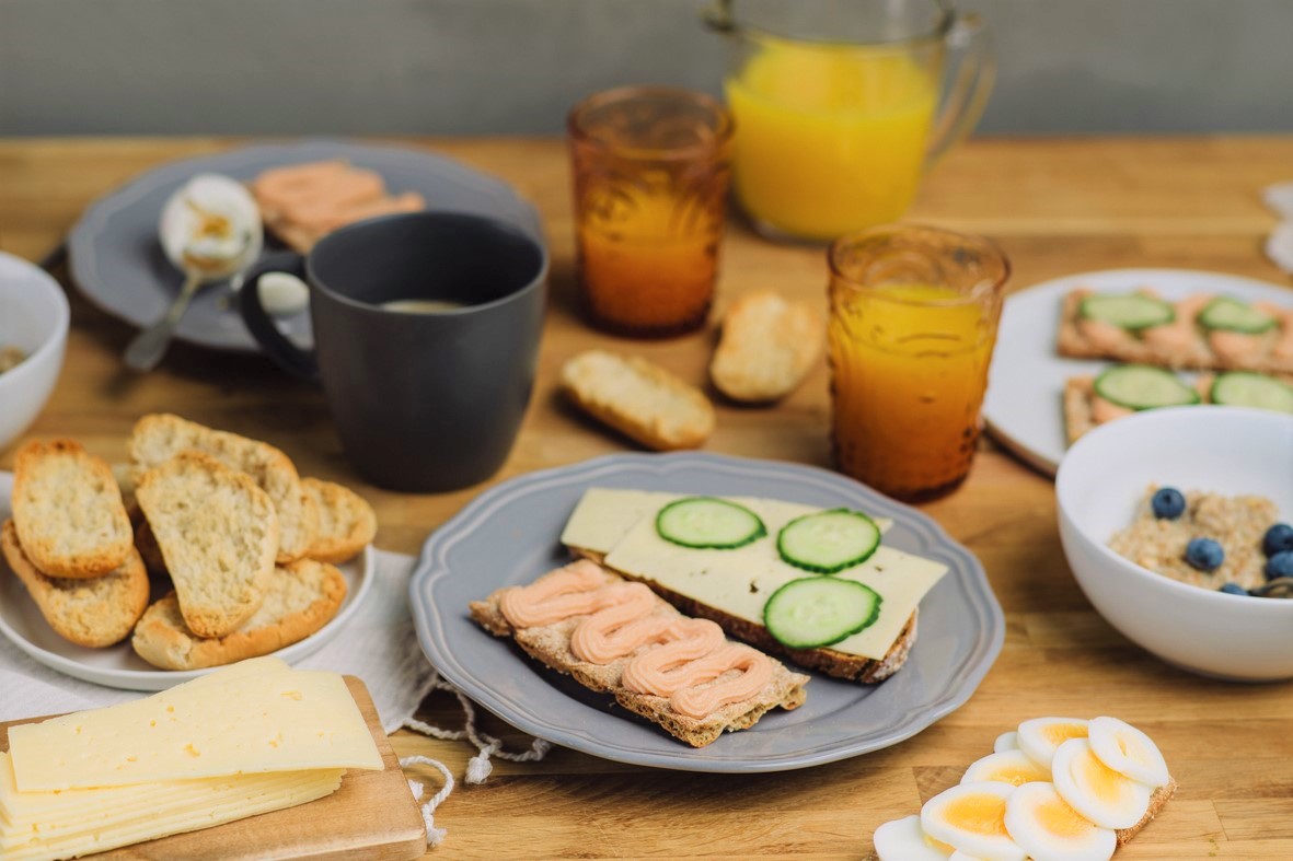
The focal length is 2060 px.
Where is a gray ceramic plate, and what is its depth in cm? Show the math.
Location: (627, 739)
Edge pixels: (410, 589), (994, 655)
Apparent size = √((994 - 410)² + (655 - 589)²) = 588 px
True size ≈ 21.5 cm
Distance from the camera = focal length · true size / apparent size = 2060 · 21.5 / 588 = 75.3 cm
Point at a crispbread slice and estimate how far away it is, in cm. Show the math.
Location: (633, 701)
Edge pixels: (472, 618), (798, 706)
Apparent size = √((798 - 472)² + (706 - 618)²) = 338 px
True size ≈ 11.9 cm
Distance from the camera = focal length · true size / apparent size = 2060 · 11.9 / 338 = 72.5 cm
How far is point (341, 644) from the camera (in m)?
0.766
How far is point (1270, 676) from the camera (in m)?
0.752
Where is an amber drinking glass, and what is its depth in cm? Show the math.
Location: (912, 355)
Edge pixels: (899, 497), (922, 228)
Apparent size = √((922 - 899)² + (497 - 228)²) = 270 px
True size ≈ 11.2 cm
Distance from the camera = focal length · true size / apparent size = 2060 · 11.2 / 270 = 85.5 cm
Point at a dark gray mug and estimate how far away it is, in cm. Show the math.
Location: (416, 357)
Edge pixels: (362, 222), (478, 481)
Apparent size = √((478 - 362)² + (481 - 222)²) = 284 px
True size ≈ 11.6 cm
Distance from the camera = focal length · true size / apparent size = 2060 · 11.6 / 284 = 84.1 cm
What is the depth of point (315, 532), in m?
0.779
